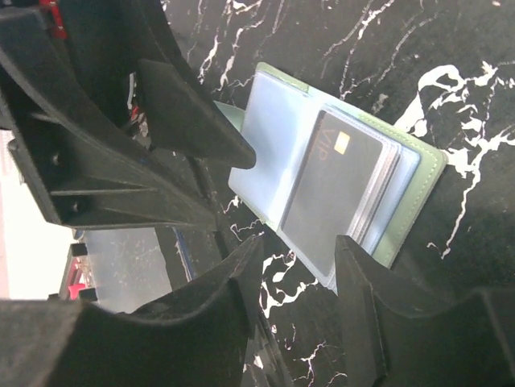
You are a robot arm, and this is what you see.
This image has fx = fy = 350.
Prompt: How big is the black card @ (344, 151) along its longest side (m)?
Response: 0.083 m

